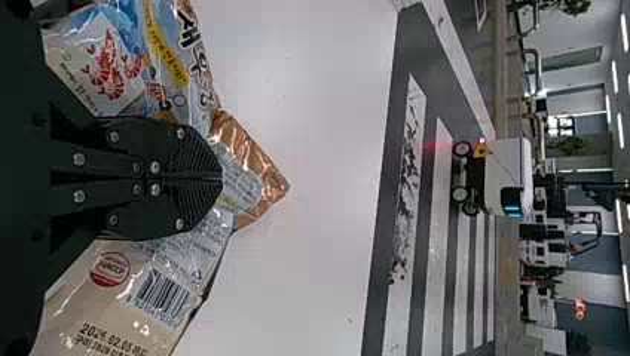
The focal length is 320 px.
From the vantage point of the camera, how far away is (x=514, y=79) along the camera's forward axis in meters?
6.320

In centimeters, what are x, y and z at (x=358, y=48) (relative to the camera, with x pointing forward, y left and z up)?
(171.4, -20.6, 68.5)

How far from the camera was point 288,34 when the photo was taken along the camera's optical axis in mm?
1292

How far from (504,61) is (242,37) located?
21.005ft

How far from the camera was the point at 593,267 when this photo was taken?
10265 millimetres

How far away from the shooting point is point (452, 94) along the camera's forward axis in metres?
3.332

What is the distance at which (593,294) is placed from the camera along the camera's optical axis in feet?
33.380

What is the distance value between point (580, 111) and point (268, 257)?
1427.5 cm

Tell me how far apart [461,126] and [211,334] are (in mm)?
3367

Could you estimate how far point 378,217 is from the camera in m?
1.958

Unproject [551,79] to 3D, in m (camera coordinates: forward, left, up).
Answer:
(11.221, -8.138, 3.422)

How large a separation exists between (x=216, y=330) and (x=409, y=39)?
2359 mm

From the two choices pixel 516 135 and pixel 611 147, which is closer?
pixel 516 135

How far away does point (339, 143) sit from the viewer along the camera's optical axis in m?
1.562

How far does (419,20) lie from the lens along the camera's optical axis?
8.754ft

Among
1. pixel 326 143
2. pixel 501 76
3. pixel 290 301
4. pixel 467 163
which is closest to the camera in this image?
pixel 290 301

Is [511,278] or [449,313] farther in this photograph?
[511,278]

